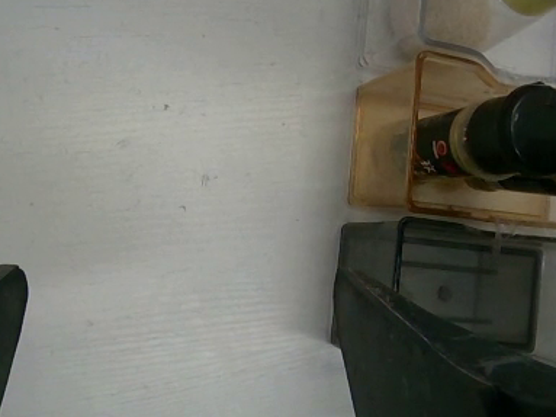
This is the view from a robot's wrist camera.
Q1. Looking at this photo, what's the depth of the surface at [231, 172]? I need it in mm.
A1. 321 mm

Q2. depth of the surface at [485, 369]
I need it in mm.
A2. 86 mm

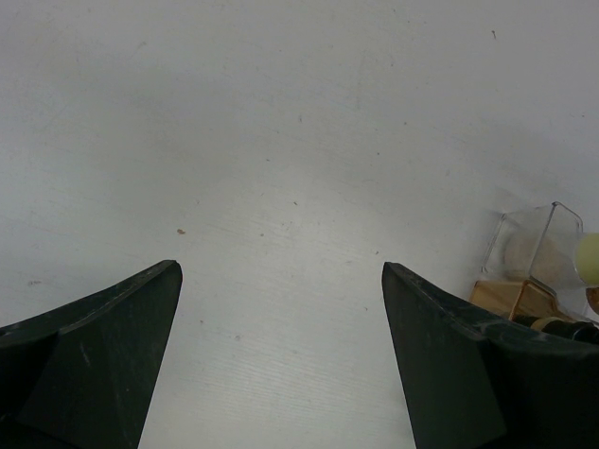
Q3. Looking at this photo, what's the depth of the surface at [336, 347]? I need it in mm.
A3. 348 mm

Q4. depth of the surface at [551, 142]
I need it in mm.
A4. 436 mm

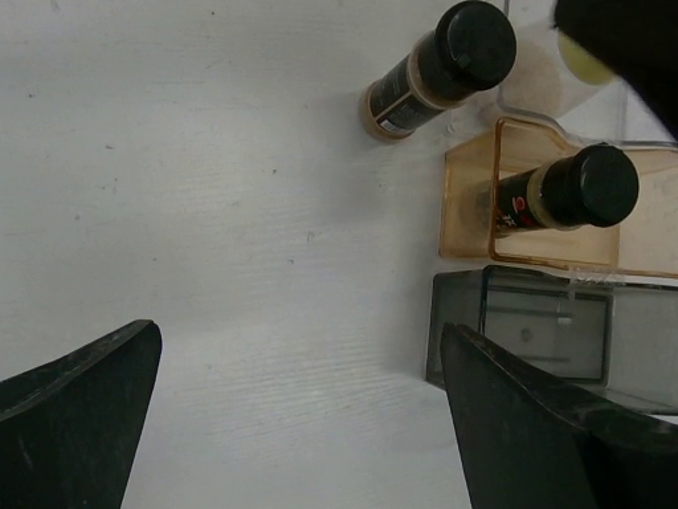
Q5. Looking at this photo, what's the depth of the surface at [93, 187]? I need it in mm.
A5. 284 mm

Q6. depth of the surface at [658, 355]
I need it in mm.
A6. 353 mm

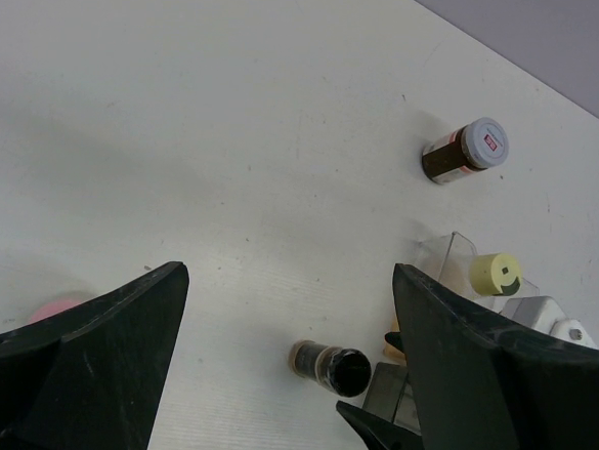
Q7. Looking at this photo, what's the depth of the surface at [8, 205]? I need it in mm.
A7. 356 mm

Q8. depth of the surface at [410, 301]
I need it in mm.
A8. 128 mm

